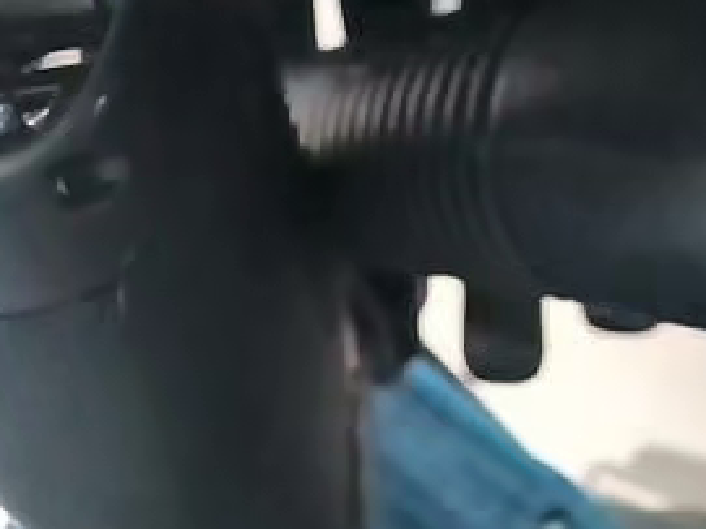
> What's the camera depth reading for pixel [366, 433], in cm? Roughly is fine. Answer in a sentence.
Seen from the camera, pixel [366, 433] lies at a depth of 10 centimeters.
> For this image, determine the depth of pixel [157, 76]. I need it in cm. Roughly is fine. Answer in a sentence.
The picture puts pixel [157, 76] at a depth of 7 centimeters.
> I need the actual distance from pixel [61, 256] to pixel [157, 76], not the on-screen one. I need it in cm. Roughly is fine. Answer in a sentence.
Taking depth into account, pixel [61, 256] and pixel [157, 76] are 2 centimeters apart.
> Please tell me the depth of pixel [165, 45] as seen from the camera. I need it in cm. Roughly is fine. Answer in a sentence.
From the look of it, pixel [165, 45] is 7 centimeters from the camera.
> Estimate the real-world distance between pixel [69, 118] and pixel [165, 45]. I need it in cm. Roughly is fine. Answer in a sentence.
The real-world distance between pixel [69, 118] and pixel [165, 45] is approximately 1 centimeter.
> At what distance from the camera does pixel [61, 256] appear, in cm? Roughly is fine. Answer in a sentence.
Along the camera's viewing axis, pixel [61, 256] is 7 centimeters out.
